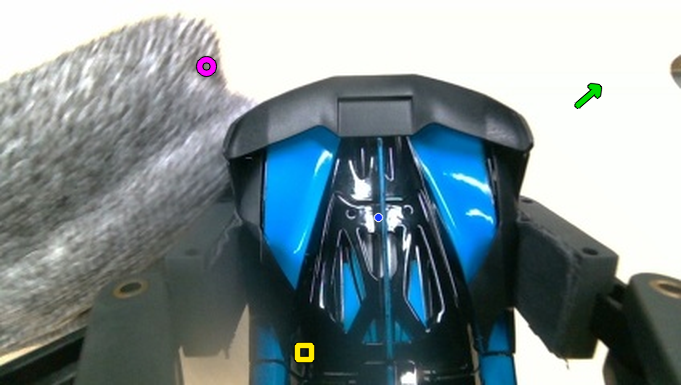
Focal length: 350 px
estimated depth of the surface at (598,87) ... 21.9 centimetres
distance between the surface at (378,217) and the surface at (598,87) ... 22.4 centimetres
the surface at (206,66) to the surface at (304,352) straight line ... 8.4 centimetres
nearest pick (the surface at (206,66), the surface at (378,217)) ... The surface at (378,217)
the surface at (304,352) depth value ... 7.5 centimetres
